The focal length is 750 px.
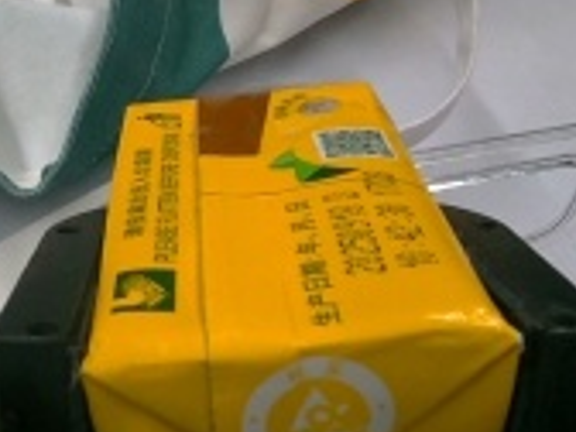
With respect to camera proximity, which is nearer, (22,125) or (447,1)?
(22,125)

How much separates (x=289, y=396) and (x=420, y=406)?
0.49 inches

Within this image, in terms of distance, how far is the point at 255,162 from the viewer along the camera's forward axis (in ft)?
0.29

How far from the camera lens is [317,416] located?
67 mm

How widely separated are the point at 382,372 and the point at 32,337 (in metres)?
0.03

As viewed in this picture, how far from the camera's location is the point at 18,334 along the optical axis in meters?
0.07

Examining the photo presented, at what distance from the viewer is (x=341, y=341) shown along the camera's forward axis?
64 mm

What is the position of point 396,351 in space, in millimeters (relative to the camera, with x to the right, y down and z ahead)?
(9, 12, 65)

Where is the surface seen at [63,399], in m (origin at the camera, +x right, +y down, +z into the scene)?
(-0.020, 0.017, 0.065)

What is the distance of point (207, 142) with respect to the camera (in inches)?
3.62

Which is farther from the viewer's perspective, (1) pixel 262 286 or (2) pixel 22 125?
(2) pixel 22 125

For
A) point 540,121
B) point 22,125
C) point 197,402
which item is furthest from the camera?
point 540,121

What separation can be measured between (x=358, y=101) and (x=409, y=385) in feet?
0.15

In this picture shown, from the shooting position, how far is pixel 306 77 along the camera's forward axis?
0.988ft

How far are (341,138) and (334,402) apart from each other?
0.122ft

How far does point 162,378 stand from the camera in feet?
0.20

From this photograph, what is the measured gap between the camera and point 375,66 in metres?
0.31
